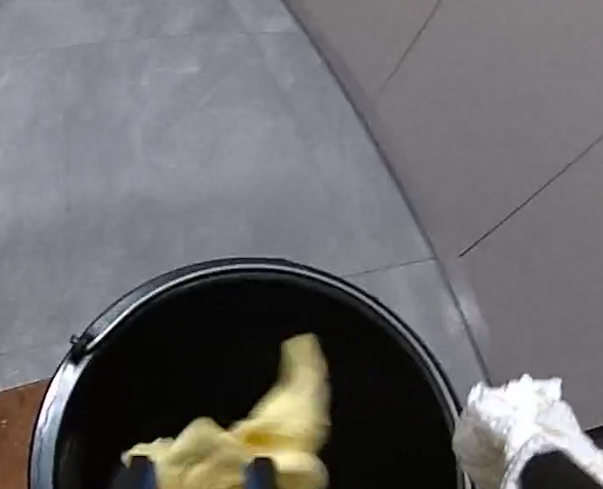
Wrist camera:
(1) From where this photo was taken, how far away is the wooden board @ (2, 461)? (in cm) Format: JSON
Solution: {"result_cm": 38.4}
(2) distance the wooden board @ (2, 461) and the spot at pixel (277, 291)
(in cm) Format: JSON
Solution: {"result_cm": 30.0}
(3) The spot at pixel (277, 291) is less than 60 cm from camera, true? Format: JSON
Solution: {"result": true}
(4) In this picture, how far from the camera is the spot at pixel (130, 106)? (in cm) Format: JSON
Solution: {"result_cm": 119.7}
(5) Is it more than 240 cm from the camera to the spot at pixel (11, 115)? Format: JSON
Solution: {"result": false}
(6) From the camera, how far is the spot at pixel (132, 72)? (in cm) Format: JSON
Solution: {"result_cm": 125.1}
